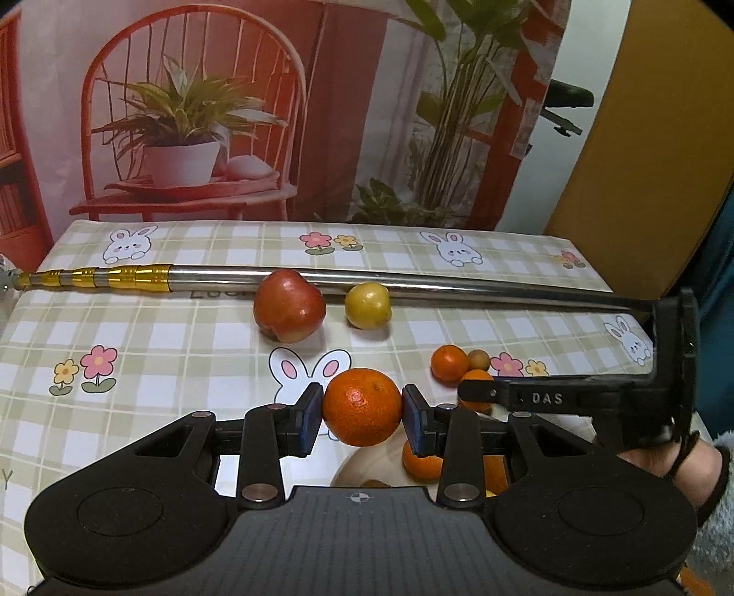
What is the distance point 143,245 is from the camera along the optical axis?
0.355m

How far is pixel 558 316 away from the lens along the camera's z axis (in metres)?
0.403

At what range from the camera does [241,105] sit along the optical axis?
442mm

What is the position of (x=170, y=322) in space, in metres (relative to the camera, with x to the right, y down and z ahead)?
(-0.180, 0.014, 0.289)

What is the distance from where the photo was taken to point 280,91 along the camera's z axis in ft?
1.462

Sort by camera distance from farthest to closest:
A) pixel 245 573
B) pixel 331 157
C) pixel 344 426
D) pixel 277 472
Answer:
pixel 331 157, pixel 344 426, pixel 277 472, pixel 245 573

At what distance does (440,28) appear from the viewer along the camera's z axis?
16.39 inches

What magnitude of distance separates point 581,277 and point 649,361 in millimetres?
188

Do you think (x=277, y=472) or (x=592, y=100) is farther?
(x=592, y=100)

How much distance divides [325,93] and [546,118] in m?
0.632

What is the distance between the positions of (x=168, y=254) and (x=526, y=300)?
43.2 centimetres

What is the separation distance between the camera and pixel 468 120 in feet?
1.831

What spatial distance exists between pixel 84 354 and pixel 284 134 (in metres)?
0.441

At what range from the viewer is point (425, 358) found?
31.7cm

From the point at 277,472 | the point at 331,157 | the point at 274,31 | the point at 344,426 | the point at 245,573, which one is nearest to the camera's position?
the point at 245,573

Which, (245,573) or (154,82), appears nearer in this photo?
(245,573)

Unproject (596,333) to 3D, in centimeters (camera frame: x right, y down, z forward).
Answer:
(32.6, 3.6, 39.5)

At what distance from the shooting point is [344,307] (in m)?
0.322

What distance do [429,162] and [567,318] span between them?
0.388 m

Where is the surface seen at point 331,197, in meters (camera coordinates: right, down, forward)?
(-0.057, -0.207, 0.619)

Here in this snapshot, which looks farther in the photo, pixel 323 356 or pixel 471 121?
pixel 471 121

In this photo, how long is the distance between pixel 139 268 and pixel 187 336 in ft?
0.316

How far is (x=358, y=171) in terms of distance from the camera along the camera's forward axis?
594 millimetres
